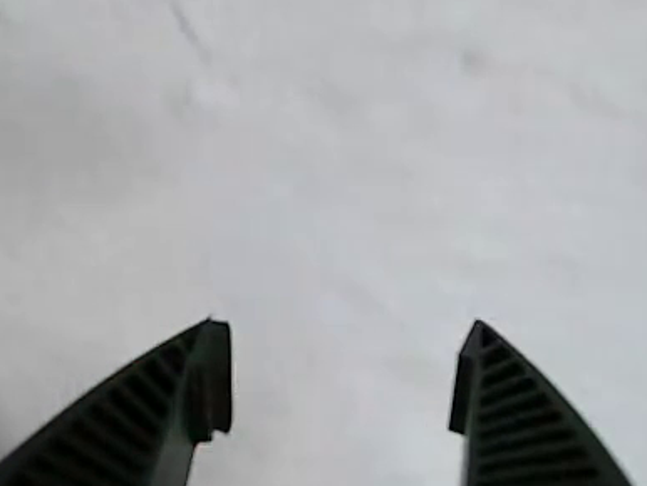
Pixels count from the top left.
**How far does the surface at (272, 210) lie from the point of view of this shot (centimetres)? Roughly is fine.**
21 centimetres

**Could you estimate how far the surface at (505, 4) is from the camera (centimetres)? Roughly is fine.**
19 centimetres

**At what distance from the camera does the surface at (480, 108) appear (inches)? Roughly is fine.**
8 inches

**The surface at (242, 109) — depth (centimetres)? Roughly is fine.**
20 centimetres

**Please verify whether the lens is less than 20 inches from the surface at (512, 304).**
Yep

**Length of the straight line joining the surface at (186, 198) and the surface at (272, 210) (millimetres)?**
24 millimetres

